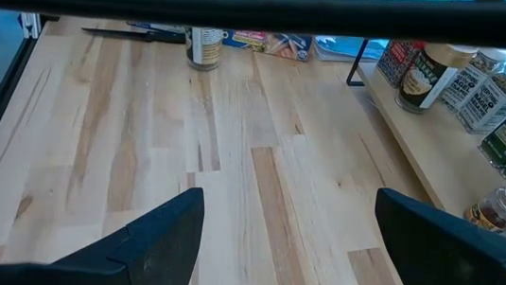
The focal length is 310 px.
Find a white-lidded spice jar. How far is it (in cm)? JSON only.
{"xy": [443, 58], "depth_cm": 39.5}
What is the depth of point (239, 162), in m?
0.41
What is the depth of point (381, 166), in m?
0.45
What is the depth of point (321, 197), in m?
0.40
